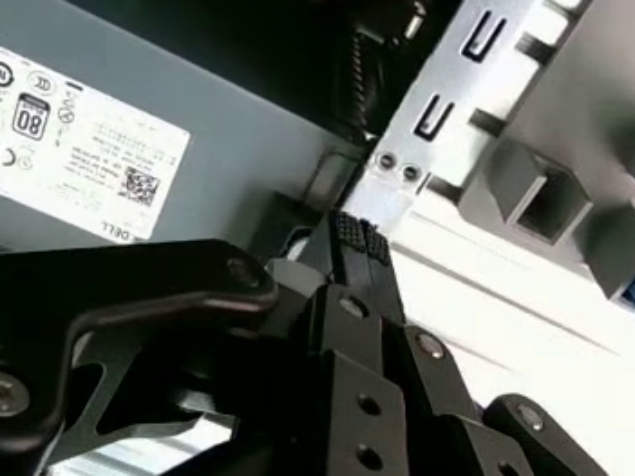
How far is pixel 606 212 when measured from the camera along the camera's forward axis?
1.241 feet

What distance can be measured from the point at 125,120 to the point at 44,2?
3.5 cm

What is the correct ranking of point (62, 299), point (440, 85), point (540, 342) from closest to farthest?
point (62, 299)
point (440, 85)
point (540, 342)

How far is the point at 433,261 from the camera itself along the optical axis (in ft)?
1.315

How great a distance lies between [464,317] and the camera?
41.8cm

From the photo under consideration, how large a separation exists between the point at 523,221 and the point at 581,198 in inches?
1.09

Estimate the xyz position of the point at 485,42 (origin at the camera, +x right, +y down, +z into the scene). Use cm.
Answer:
(3.9, -4.5, 17.3)

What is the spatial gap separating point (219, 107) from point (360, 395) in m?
0.122

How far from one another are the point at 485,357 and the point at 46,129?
0.307m

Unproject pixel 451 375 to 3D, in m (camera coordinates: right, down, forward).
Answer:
(0.023, 0.024, 0.121)

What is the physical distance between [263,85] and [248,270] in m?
0.099

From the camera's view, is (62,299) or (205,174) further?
(205,174)

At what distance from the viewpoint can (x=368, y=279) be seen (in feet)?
0.469

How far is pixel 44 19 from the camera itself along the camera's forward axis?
18.9 cm

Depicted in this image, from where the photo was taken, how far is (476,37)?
0.173m

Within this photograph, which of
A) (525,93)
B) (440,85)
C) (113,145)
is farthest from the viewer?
(525,93)

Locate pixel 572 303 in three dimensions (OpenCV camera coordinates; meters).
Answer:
(0.146, 0.038, 0.412)

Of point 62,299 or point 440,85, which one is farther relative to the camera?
point 440,85

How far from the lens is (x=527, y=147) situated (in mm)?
359

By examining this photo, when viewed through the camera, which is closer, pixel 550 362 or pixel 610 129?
pixel 610 129

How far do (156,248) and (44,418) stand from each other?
4.3 cm

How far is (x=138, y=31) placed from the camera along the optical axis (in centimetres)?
19.3

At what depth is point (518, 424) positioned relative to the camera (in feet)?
0.377
